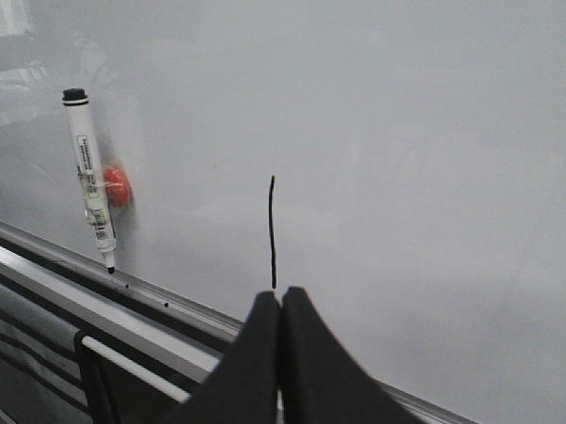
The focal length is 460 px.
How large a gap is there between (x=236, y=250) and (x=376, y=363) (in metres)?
0.106

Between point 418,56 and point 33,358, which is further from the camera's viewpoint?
point 33,358

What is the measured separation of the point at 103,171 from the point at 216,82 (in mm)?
128

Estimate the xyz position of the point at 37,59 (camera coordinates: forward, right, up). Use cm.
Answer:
(34.4, -18.3, 11.4)

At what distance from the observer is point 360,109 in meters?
0.206

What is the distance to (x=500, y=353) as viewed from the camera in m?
0.212

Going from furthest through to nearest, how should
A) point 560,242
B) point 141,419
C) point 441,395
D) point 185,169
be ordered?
point 141,419
point 185,169
point 441,395
point 560,242

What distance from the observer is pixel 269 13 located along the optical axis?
215 mm

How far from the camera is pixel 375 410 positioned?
0.217ft

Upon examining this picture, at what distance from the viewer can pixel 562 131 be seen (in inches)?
6.50

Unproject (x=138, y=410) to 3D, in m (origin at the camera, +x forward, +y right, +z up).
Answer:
(0.495, -0.152, -0.208)

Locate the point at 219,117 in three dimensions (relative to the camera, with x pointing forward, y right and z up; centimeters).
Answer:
(25.7, -3.6, 5.3)

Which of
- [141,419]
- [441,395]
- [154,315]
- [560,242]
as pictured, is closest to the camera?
[560,242]

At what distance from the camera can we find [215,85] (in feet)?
0.820

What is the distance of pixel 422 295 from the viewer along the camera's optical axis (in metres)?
0.224

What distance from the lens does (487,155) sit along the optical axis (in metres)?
0.183

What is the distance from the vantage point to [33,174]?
41.5 cm

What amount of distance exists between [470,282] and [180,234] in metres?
0.191

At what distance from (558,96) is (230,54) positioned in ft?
0.492

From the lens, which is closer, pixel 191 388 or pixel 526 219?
pixel 526 219

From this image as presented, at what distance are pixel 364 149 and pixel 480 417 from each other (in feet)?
0.477

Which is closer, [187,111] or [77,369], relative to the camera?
[187,111]

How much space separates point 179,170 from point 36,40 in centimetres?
15.6
